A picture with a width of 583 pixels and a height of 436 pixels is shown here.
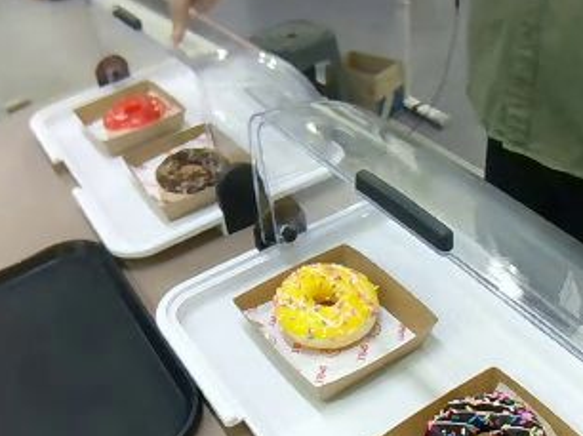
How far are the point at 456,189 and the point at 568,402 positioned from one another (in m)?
0.201

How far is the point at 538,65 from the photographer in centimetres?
70.1

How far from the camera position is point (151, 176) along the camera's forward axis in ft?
2.877

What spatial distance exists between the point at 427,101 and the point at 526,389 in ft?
7.162

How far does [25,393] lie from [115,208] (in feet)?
0.937

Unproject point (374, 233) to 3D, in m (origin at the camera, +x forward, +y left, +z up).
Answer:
(0.729, -0.088, -0.016)

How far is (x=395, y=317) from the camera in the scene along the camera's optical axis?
0.613 meters

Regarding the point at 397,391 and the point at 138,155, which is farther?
the point at 138,155

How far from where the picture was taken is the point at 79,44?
331.9 centimetres

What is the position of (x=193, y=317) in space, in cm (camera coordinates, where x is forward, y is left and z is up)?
(65.1, 9.4, -9.3)

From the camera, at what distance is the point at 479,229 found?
1.464ft

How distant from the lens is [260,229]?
679 mm

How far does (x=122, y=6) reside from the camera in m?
0.852

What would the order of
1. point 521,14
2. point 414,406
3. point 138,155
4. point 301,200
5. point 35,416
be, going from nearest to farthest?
1. point 414,406
2. point 35,416
3. point 521,14
4. point 301,200
5. point 138,155

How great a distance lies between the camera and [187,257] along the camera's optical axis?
2.430 ft

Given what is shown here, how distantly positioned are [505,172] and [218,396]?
0.545 meters

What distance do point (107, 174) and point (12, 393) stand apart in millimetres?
369

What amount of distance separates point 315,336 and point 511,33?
39.4cm

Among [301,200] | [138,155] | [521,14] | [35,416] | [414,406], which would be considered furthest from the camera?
[138,155]

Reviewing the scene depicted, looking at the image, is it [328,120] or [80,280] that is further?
[80,280]

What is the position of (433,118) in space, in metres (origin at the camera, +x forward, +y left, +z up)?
(2.519, -0.522, 0.375)

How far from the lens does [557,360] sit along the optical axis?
1.817 feet

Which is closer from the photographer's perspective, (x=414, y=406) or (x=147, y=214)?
(x=414, y=406)
